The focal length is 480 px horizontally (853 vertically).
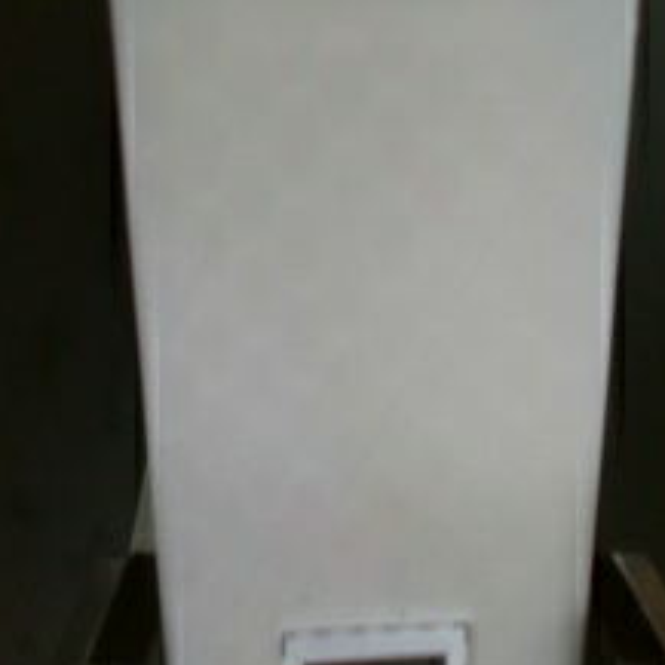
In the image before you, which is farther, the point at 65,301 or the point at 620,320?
the point at 620,320

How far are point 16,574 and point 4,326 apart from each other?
0.067 metres

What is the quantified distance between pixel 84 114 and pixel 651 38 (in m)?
0.277

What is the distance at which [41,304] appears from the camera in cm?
21.0

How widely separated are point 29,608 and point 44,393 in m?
0.061

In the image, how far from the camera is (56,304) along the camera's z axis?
0.211 metres

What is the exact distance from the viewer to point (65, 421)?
219mm

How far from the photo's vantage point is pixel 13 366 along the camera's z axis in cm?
21.1

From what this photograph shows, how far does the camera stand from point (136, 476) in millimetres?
230

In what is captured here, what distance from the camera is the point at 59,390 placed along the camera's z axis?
217mm

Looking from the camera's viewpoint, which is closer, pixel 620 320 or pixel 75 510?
pixel 75 510

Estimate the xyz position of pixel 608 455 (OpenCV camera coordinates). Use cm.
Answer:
(16.2, 4.1, 28.5)

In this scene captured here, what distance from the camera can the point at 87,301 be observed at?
0.214 m

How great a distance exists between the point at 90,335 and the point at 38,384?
25 mm

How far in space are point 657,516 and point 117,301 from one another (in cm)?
31.9

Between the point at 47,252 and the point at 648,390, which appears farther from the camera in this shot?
the point at 648,390

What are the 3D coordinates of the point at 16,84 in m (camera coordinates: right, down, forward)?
(-0.127, -0.056, 0.195)

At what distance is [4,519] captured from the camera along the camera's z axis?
22.0cm

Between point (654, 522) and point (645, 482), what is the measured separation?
0.019 metres

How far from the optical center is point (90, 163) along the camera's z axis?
0.205m

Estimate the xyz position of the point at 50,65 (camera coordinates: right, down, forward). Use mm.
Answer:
(-114, -61, 197)
